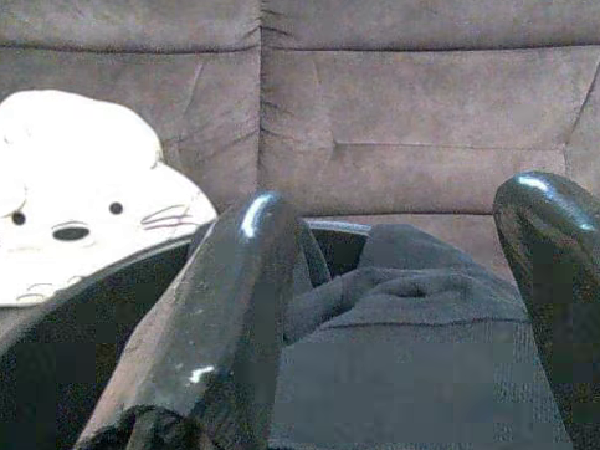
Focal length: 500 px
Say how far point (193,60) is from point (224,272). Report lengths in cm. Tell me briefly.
Best guess: 97.9 cm.
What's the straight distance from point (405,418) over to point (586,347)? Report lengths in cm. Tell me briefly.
Looks like 11.7 cm.
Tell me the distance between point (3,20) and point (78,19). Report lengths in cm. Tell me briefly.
About 15.2 cm, straight-line.
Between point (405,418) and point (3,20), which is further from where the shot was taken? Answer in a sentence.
Point (3,20) is farther.
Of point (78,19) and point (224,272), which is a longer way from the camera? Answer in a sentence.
Point (78,19) is the farther one.
